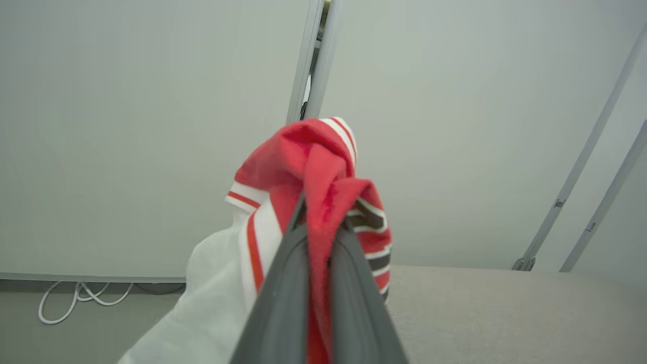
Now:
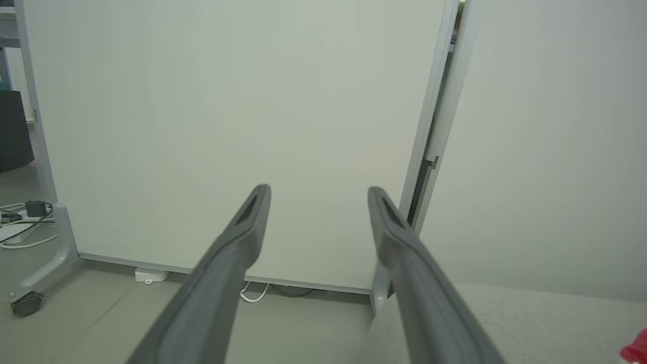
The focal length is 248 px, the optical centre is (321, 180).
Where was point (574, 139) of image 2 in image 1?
[417, 138]
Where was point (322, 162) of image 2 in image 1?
[185, 146]
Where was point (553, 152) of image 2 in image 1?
[401, 148]
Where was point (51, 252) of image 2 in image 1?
out of view
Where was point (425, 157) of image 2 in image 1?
hidden
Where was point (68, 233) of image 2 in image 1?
out of view
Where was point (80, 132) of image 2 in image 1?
out of view
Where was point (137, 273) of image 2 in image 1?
out of view
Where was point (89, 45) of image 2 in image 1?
out of view
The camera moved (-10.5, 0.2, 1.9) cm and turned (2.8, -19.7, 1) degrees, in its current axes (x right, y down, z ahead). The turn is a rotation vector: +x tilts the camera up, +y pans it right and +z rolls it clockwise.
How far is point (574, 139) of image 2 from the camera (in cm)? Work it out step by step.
Match in image 1: (417, 138)
Lens distortion: too large to triangulate
Depth ~ 55.6 cm
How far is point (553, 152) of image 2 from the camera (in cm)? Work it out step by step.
Match in image 1: (401, 148)
Lens distortion: too large to triangulate
Depth ~ 57.0 cm
